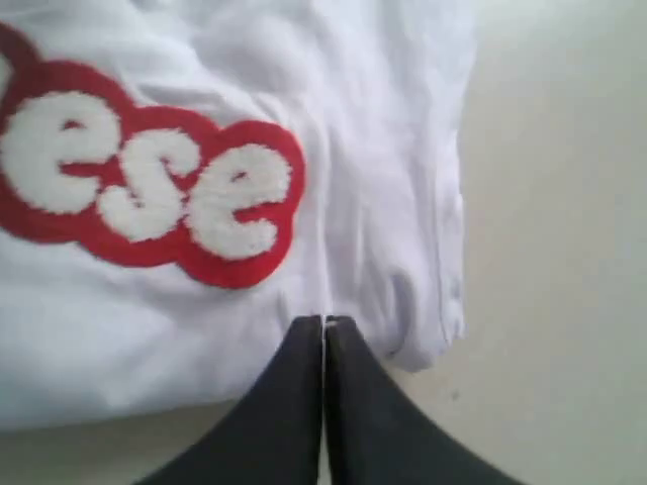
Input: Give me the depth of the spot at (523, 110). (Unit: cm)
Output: That's 29.4 centimetres.
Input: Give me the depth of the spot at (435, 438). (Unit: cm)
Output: That's 6.9 centimetres.
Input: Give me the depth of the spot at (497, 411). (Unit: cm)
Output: That's 25.9 centimetres.
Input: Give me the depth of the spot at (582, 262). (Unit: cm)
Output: That's 28.8 centimetres.
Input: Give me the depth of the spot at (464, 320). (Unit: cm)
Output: That's 26.2 centimetres.
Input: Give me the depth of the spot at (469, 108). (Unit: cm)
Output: That's 28.5 centimetres.
